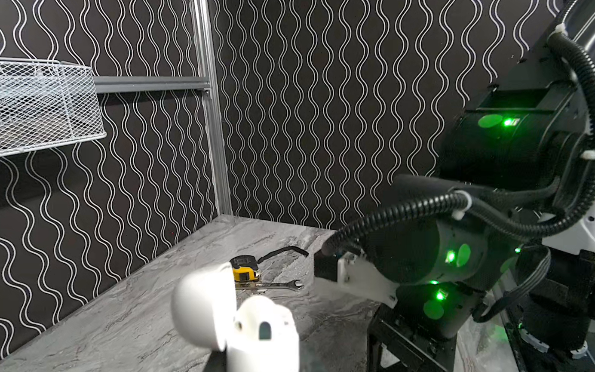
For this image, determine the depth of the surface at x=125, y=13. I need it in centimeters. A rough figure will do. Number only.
65

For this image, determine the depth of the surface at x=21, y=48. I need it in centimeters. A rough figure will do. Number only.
47

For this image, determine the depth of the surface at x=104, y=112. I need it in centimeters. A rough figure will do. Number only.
62

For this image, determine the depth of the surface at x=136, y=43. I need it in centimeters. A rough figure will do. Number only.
68

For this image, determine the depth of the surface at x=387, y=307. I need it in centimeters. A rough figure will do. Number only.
28

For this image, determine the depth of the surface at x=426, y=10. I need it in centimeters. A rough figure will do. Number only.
64

